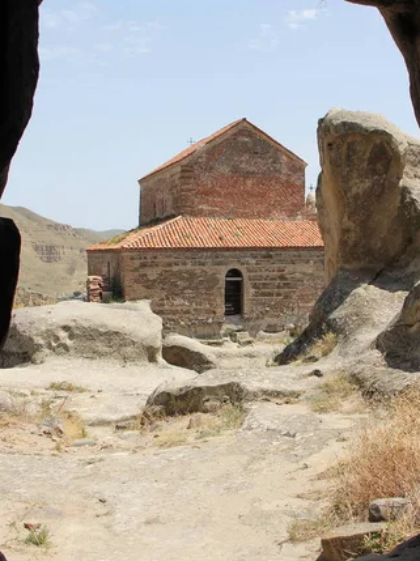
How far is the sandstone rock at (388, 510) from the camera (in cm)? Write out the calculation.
Opposite edges: (367, 509), (408, 506)
Physical size ≈ 23.4 cm
Size in the image = √((408 − 367)² + (509 − 506)²) = 41 px
Focal length ≈ 760 px
Distance = focal length × physical size ÷ size in the image = 760 × 23.4 ÷ 41 = 433.8 cm
